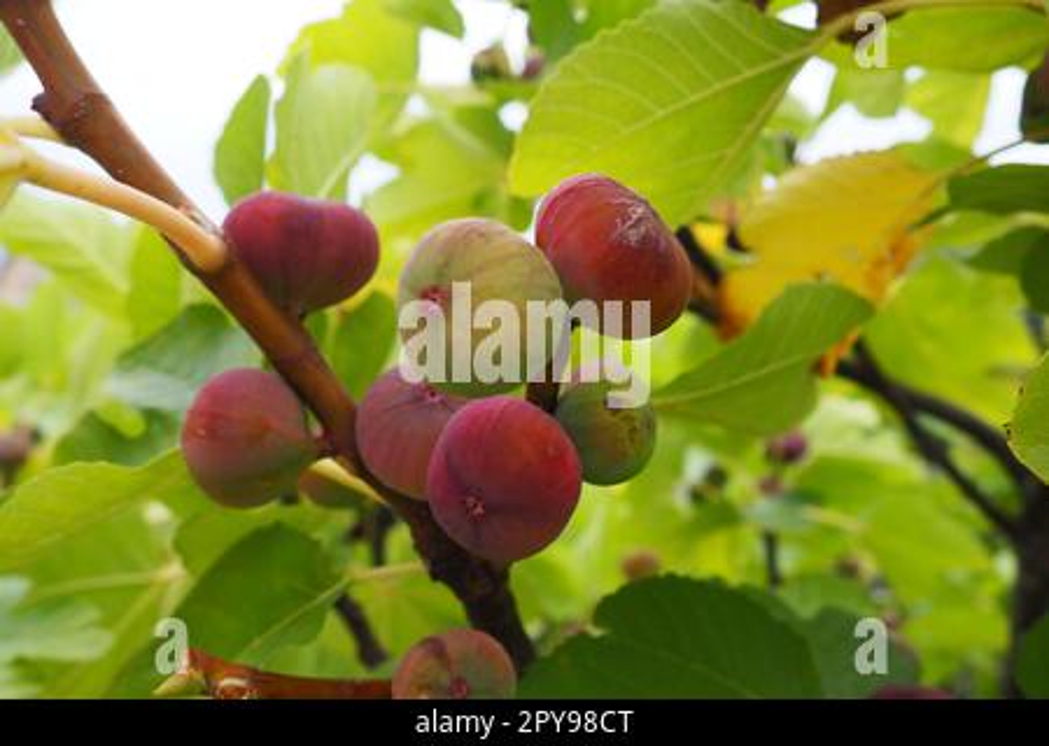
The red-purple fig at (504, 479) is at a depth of 19.4in.
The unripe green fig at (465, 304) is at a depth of 19.6in.
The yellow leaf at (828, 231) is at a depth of 29.6in.
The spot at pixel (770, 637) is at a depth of 24.7in.
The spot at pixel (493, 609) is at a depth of 22.8in.
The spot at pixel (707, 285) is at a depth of 33.4in.
